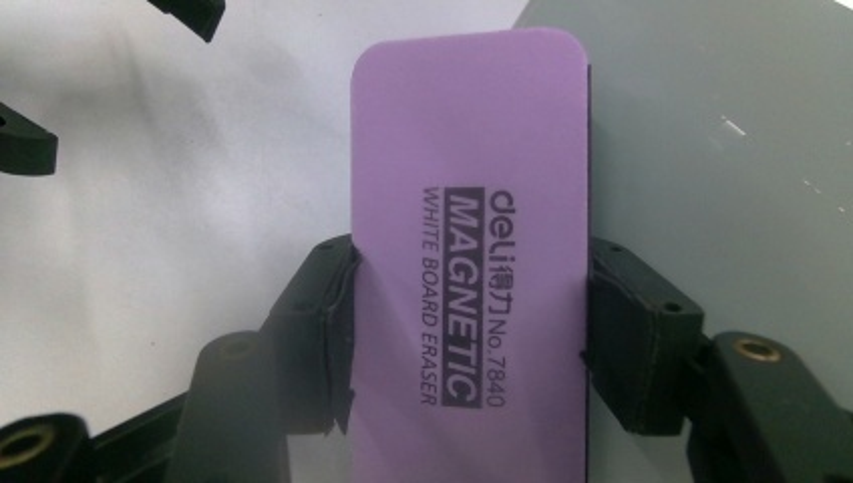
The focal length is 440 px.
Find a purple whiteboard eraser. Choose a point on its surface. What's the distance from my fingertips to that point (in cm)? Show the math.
Where the fingertips would meet: pixel (460, 266), depth ≈ 11.2 cm
Purple whiteboard eraser: pixel (471, 101), depth ≈ 8.1 cm
Forward = object depth - fingertip depth = 8.1 - 11.2 = -3.1 cm
Right of the fingertips ≈ 0.0 cm
Down from the fingertips ≈ -3.3 cm
Distance = √(forward² + right² + down²) = √((-3.1)² + 0.0² + (-3.3)²) = 4.5 cm
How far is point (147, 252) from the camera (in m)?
0.171
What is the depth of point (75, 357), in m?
0.144
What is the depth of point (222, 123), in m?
0.220
